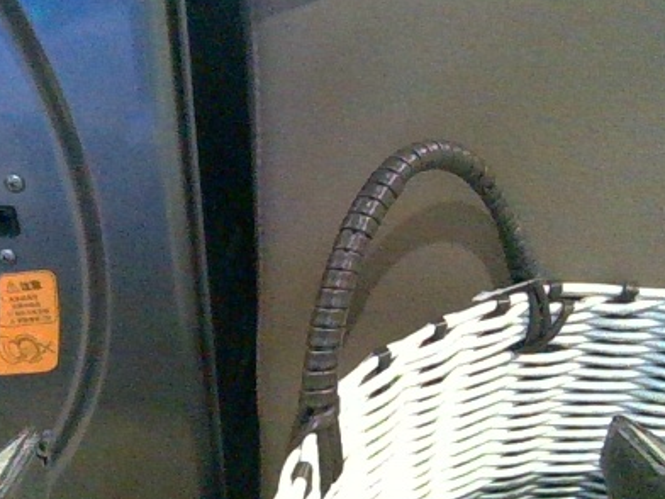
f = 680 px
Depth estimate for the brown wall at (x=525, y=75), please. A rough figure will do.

Around 29 cm.

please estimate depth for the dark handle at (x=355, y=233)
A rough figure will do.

Its depth is about 23 cm.

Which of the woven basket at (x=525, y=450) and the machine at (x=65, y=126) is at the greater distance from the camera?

The woven basket, I'd say.

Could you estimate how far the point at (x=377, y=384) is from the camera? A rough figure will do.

Looks like 26 cm.

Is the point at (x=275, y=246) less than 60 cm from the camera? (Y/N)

Y

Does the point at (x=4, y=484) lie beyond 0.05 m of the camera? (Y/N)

Y

